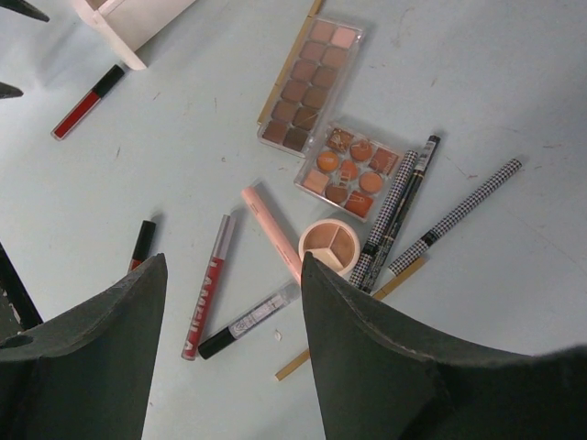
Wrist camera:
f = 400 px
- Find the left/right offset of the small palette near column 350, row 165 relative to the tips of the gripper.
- right 4.0 inches
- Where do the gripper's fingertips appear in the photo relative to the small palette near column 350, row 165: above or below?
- below
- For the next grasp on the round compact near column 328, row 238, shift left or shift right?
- right
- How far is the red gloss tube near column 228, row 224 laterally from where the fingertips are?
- left 0.2 inches
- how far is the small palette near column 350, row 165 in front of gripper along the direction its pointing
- ~6.7 inches
